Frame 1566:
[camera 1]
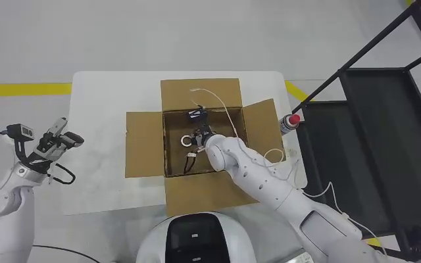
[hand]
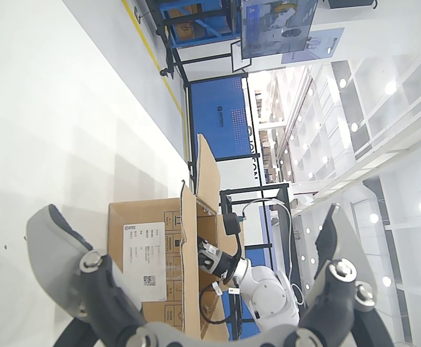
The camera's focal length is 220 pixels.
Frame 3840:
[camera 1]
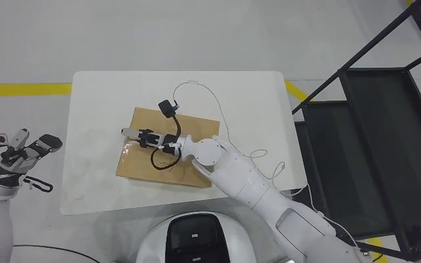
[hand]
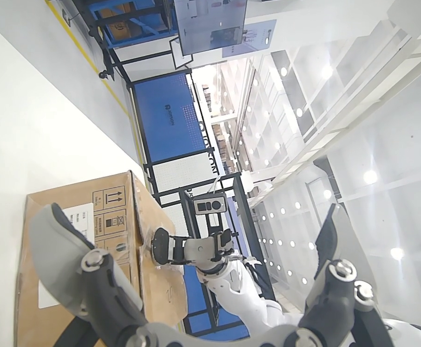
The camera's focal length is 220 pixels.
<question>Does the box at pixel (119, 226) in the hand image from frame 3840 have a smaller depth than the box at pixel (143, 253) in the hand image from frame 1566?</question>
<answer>Yes.</answer>
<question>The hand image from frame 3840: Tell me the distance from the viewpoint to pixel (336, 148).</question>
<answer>16.7 ft.</answer>
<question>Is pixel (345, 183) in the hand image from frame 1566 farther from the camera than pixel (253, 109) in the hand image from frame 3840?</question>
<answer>No.</answer>
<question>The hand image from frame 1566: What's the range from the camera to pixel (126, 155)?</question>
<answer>1.6 ft.</answer>
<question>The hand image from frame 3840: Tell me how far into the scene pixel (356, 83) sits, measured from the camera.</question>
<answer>14.2 ft.</answer>
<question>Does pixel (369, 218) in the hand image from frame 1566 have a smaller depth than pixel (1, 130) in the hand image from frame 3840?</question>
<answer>No.</answer>
